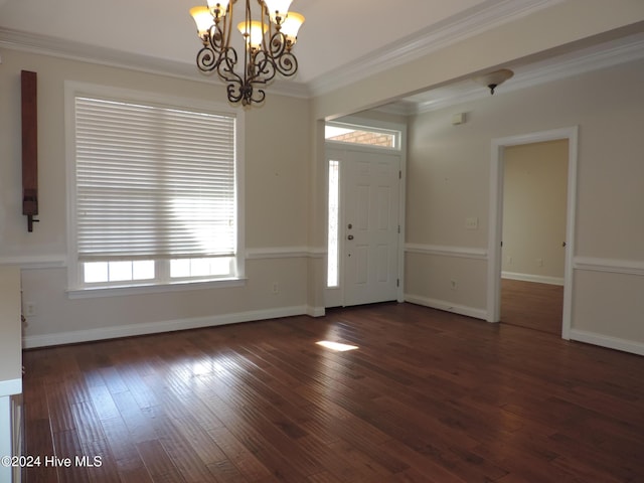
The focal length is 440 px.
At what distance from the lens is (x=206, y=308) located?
4.85 meters

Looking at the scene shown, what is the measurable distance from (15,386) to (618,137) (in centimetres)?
490

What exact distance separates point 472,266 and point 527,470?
3522 mm

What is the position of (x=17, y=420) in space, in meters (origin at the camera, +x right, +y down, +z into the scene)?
(-1.14, 0.67, 1.63)

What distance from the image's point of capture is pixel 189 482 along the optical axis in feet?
6.83

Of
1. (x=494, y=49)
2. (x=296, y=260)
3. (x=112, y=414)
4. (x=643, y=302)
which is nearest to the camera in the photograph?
(x=112, y=414)

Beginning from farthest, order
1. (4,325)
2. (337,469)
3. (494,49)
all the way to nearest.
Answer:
(494,49) > (337,469) > (4,325)

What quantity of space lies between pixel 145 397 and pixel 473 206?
429 centimetres

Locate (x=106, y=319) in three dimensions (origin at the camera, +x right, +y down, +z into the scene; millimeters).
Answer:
(-2116, 765, 4281)

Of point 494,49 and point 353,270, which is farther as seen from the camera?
point 353,270

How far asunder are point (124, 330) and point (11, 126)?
2100 mm

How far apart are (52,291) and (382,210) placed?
13.4 feet

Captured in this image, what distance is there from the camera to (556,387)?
326cm

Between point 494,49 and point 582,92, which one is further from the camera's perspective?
point 582,92

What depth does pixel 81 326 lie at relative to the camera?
13.6 feet

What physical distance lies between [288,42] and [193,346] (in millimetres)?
2889

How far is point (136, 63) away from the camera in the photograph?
4.27 metres

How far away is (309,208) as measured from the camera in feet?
17.9

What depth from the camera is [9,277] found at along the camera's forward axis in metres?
2.84

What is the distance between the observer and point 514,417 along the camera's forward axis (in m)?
2.78

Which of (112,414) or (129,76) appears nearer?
(112,414)

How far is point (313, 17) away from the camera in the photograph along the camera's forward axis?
167 inches

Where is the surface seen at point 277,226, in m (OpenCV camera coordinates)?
(-0.54, -0.18, 5.26)
